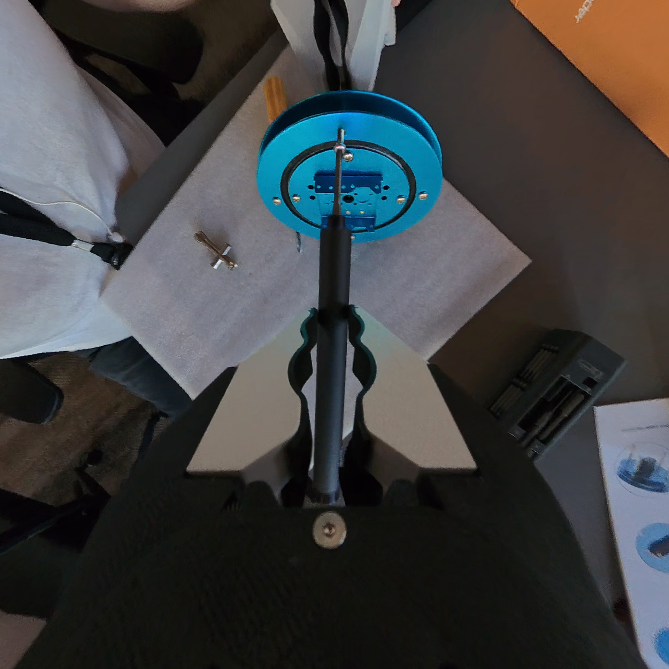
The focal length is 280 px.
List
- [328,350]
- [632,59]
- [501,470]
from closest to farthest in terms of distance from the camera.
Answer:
[501,470], [328,350], [632,59]

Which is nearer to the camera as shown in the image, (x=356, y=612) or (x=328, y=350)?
(x=356, y=612)

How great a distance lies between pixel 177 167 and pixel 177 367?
19.6cm

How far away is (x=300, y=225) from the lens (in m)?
0.221

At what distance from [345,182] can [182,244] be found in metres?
0.187

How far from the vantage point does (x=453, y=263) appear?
0.242 meters

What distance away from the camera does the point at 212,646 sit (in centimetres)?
3.8

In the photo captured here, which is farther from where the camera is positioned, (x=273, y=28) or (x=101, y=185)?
(x=273, y=28)

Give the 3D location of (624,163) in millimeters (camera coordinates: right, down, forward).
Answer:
(228, -135, 221)

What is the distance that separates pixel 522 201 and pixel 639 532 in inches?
11.56

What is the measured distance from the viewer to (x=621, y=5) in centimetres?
17.4

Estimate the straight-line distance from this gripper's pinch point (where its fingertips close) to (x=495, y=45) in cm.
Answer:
26.6

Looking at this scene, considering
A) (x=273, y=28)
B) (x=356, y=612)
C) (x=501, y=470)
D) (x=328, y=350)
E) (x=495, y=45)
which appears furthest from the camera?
(x=273, y=28)

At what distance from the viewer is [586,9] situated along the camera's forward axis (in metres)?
0.188

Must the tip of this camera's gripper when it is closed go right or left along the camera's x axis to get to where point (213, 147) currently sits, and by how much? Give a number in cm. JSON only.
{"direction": "left", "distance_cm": 11.1}

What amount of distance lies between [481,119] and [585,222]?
12.0cm

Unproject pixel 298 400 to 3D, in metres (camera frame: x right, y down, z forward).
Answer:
(-0.010, 0.019, 0.082)

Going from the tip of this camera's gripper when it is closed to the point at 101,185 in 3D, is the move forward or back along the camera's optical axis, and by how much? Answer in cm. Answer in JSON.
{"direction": "forward", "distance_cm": 12.3}

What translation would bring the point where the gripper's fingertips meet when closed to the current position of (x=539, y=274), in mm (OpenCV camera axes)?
(173, -38, 82)

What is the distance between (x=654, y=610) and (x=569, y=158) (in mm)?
378

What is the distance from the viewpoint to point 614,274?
0.228 meters

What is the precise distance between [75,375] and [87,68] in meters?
1.115

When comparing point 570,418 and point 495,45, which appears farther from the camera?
point 495,45

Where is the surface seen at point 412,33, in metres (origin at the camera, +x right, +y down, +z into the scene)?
(0.065, -0.250, 0.234)

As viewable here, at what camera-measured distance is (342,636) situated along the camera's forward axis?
39 millimetres

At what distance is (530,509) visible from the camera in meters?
0.057

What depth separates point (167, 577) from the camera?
4.5 centimetres
